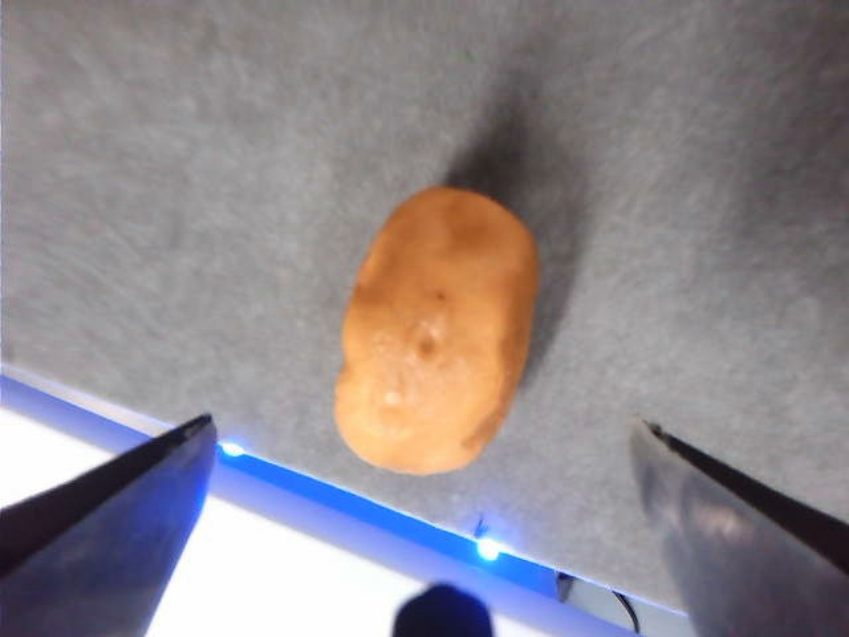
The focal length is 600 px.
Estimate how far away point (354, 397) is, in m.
0.165
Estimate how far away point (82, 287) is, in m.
0.256
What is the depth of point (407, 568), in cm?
25.4
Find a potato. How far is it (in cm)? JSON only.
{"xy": [438, 333], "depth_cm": 15.9}
